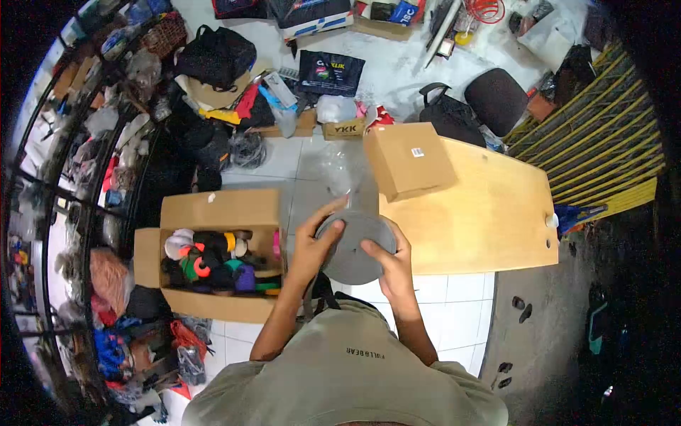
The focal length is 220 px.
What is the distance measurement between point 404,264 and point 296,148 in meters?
1.513

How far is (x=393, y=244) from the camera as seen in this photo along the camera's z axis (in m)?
0.355

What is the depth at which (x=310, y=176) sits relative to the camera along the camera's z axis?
160.5 cm

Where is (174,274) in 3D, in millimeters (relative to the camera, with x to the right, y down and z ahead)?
(-829, 260, 860)

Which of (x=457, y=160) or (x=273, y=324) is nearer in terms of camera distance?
(x=273, y=324)

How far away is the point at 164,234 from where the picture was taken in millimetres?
841

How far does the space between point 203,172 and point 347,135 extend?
3.789 ft

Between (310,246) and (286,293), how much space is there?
9.3cm

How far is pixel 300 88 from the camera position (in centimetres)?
131.9

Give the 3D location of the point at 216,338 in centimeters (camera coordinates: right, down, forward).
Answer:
(-94.2, 89.1, 132.9)

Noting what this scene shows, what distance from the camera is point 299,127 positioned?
57.76 inches

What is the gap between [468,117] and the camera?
1.363 m

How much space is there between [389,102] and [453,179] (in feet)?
3.784

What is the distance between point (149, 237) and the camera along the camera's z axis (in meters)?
0.732

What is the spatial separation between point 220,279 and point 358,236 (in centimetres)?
83.3

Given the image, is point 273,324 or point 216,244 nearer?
point 273,324

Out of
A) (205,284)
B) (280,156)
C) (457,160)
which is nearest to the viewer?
(457,160)

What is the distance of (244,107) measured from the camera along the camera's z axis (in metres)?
1.174

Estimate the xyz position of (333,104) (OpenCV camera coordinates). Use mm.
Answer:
(-30, -852, 1409)

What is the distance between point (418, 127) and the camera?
737 millimetres

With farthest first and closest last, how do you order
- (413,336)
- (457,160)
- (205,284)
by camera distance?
(205,284) > (457,160) > (413,336)

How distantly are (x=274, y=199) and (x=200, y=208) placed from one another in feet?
1.234
